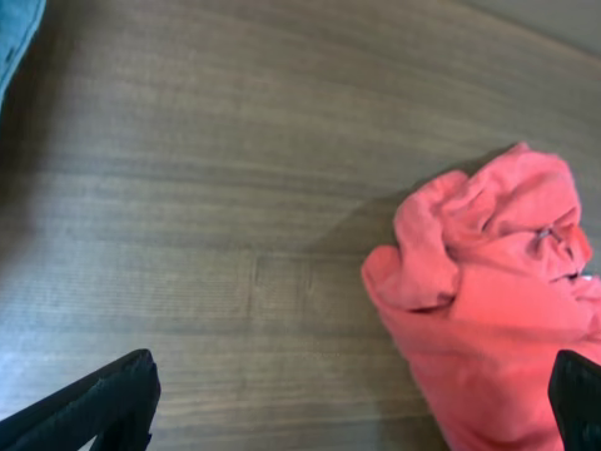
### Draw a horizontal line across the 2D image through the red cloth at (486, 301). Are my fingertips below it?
Yes

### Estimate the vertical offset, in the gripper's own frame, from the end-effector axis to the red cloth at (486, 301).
0.077 m down

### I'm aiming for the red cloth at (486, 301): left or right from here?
Right

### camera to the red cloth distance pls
Approximately 0.246 m

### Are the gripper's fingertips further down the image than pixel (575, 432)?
No

